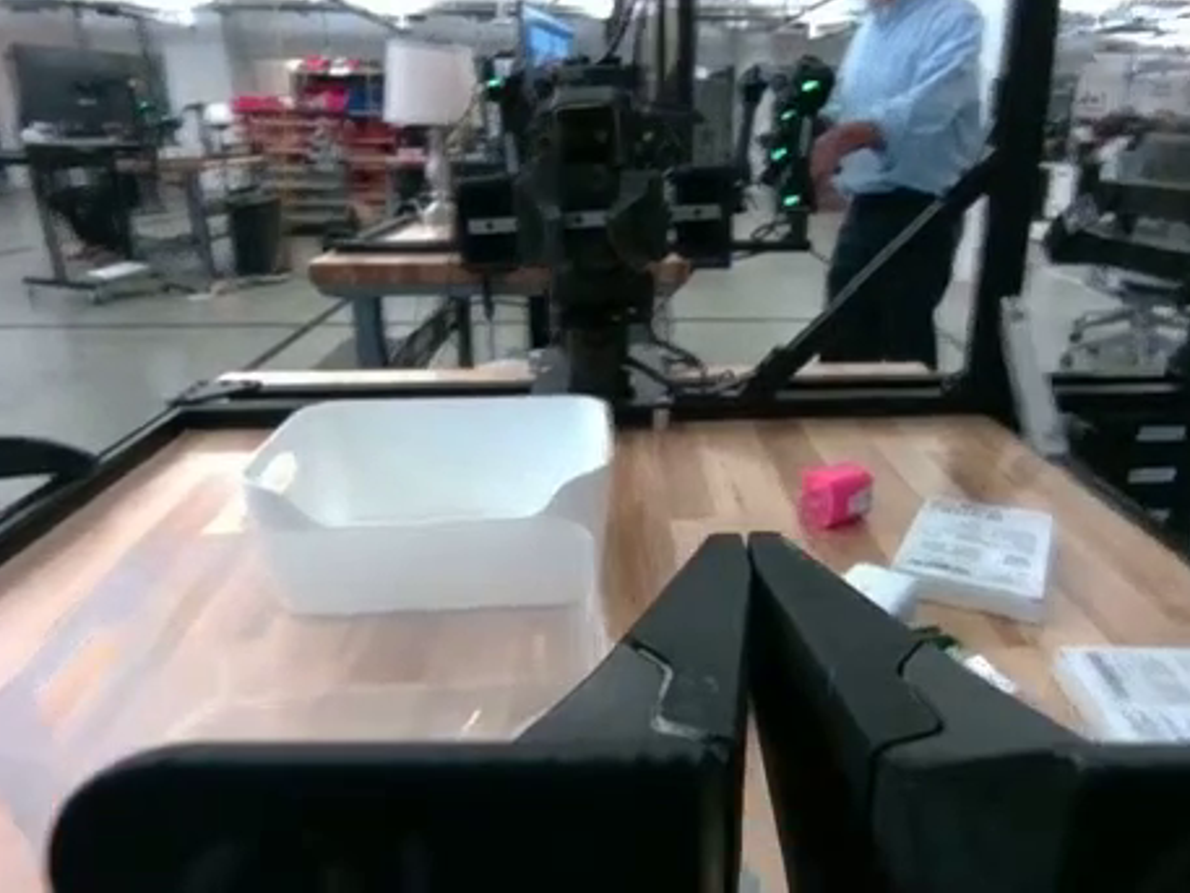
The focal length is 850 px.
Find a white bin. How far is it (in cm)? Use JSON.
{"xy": [425, 501], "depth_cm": 57.7}
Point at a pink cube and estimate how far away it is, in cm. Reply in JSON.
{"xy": [837, 501], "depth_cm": 56.9}
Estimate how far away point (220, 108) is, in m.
4.971
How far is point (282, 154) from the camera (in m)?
5.090
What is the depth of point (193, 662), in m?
0.422
